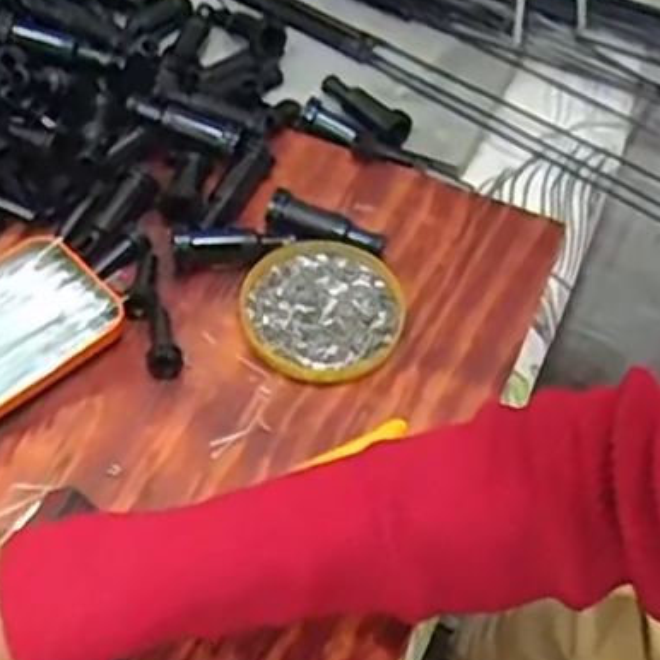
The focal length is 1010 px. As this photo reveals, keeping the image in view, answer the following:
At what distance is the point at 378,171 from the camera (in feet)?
1.985

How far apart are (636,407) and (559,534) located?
2.14 inches

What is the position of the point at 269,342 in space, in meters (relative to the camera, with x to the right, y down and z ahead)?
(-0.031, 0.006, 0.514)

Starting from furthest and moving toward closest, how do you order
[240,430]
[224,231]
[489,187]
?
[489,187]
[224,231]
[240,430]

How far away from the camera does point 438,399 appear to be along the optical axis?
1.692 feet

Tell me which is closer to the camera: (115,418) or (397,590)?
(397,590)

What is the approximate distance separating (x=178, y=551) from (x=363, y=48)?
413mm

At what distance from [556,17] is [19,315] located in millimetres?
424

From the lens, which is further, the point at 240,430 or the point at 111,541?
the point at 240,430

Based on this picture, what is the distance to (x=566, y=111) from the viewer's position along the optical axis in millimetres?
670

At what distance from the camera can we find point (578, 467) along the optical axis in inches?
14.20

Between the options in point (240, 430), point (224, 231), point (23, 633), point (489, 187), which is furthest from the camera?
point (489, 187)

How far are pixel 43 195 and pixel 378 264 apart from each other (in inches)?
7.40

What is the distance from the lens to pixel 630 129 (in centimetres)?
67.2

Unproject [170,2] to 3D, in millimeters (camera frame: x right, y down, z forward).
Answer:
(-106, -217, 667)

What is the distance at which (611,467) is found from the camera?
1.170 feet

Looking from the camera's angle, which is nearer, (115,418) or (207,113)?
(115,418)

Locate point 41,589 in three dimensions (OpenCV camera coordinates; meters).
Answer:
(-0.104, 0.094, 0.369)

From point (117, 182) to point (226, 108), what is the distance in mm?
78

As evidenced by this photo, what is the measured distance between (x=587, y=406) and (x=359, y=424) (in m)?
0.138

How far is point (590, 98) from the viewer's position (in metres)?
0.676

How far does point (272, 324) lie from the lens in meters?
0.525

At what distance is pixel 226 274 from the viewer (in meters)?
0.546
